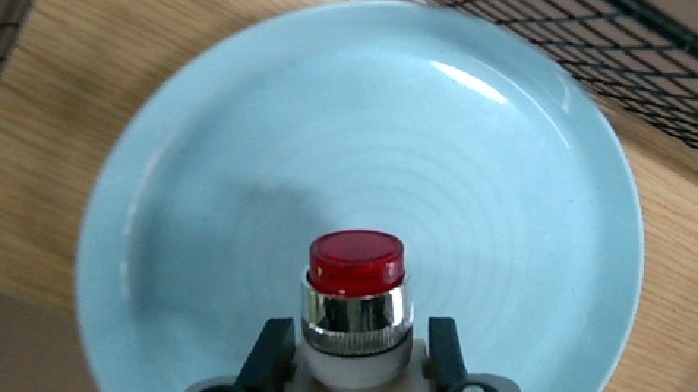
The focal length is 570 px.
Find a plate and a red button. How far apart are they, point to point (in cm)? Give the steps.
Plate: at (413, 122), depth: about 19.1 cm
Red button: at (354, 262), depth: about 12.9 cm
Difference across the image: about 3.7 cm
Depth difference = 19.1 - 12.9 = 6.2 cm
Distance = sqrt(difference across the image^2 + depth difference^2) = sqrt(3.7^2 + 6.2^2) = 7.2 cm
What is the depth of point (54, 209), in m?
0.183
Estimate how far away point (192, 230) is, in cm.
18.6
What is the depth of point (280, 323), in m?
0.157
